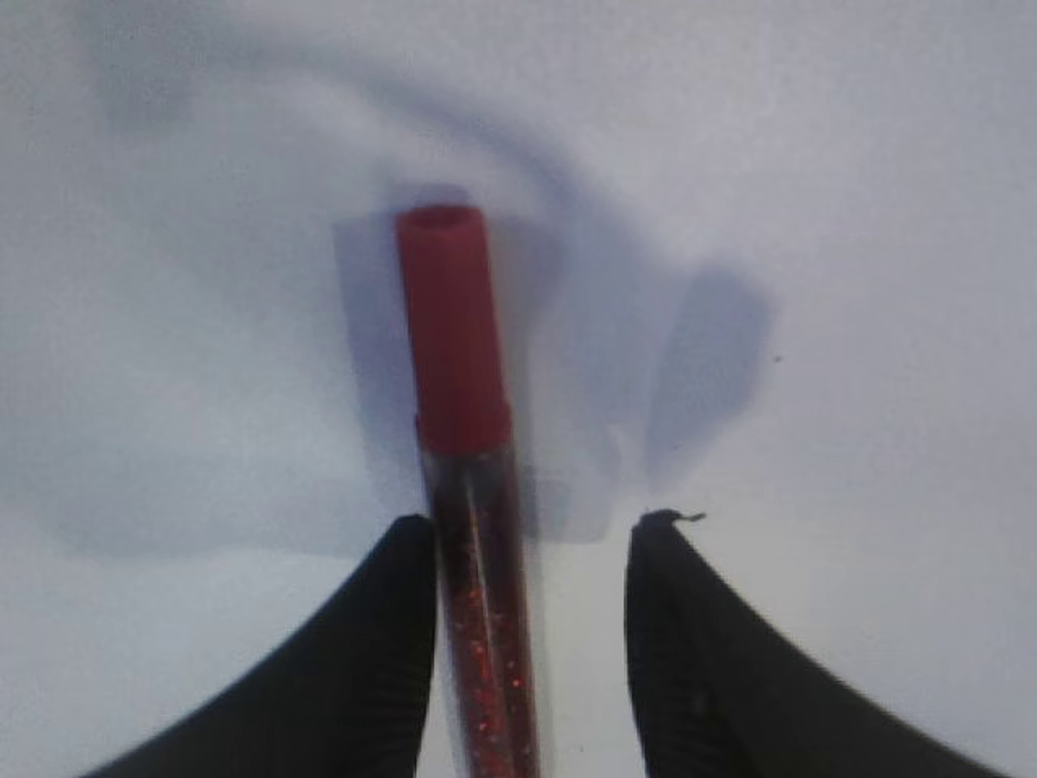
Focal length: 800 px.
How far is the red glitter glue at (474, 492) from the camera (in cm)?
11.6
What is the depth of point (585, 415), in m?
0.123
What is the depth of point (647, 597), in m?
0.104
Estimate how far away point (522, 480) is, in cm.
12.7
